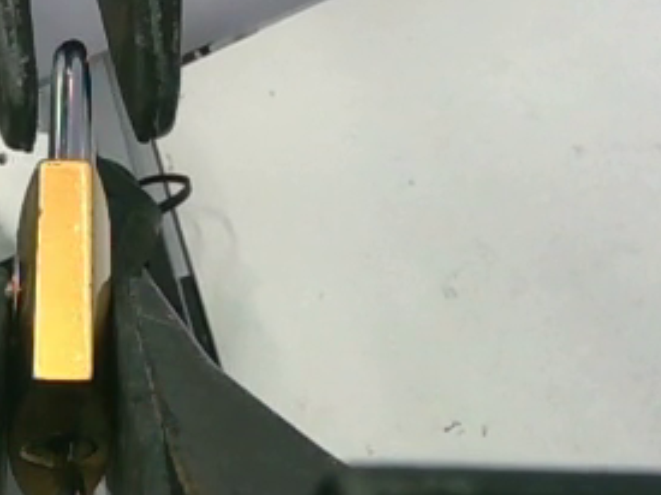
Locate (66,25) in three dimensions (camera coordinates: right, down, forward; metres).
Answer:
(-0.209, -0.177, 0.803)

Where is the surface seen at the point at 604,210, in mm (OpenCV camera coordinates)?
(147, -23, 635)

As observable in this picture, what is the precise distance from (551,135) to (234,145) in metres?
0.21

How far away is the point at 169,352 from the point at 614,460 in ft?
1.54

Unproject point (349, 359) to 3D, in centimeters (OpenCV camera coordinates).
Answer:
(0.7, 6.3, 62.0)

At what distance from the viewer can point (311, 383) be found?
617mm

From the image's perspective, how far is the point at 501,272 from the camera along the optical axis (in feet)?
2.06

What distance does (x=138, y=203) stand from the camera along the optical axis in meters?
0.58

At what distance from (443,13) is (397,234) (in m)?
0.19

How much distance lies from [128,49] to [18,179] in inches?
14.78

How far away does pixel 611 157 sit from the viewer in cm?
65.5

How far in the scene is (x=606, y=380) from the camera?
0.57m

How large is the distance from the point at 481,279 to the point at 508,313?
0.087 feet

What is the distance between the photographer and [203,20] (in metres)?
0.84

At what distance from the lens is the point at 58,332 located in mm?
115

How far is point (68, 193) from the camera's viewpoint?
12.9 cm

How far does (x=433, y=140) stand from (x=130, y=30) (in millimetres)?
543

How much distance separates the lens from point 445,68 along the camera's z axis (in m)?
0.73
